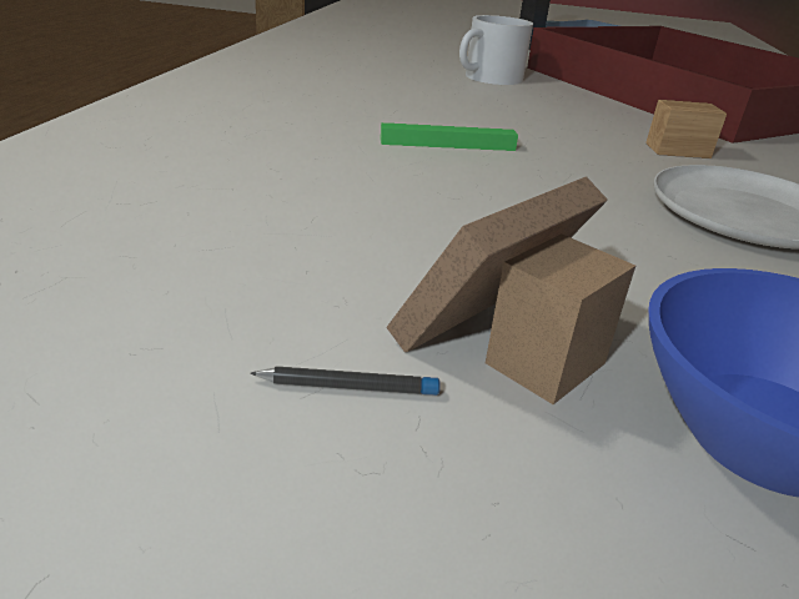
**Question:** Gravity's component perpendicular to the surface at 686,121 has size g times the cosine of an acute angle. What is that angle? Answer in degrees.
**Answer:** 90

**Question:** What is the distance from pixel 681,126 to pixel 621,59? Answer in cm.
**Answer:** 22

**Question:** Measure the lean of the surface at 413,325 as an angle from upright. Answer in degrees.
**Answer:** 0

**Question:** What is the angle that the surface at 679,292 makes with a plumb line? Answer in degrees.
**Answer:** 18

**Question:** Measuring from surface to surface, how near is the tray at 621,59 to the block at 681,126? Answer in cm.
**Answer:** 6

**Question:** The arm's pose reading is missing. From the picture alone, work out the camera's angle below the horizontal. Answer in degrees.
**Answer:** 32

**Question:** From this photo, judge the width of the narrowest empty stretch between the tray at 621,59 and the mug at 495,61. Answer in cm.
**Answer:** 5

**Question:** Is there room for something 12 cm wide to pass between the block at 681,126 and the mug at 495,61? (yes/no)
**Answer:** yes

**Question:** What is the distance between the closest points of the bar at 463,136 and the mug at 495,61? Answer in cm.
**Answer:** 25

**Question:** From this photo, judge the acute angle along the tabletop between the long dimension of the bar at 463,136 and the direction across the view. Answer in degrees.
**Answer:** 5

